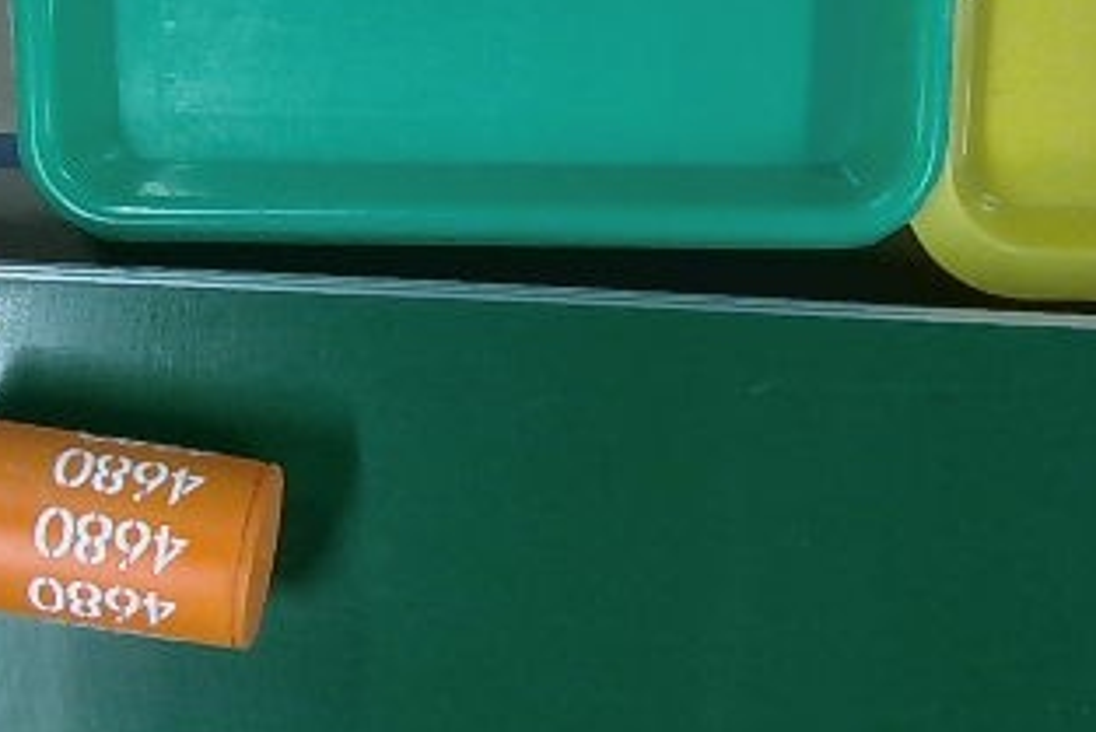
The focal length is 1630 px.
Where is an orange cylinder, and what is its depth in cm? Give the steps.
Position in the image: (110, 534)
Endpoints: (78, 621), (109, 438)
Apparent span = sqrt((109 - 78)**2 + (621 - 438)**2) = 186 px
True span ~ 4.5 cm
Distance from the camera = focal length * true span / apparent span = 1630 * 4.5 / 186 = 39.4 cm
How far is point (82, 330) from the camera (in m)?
0.411
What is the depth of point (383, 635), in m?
0.423
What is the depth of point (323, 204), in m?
0.449
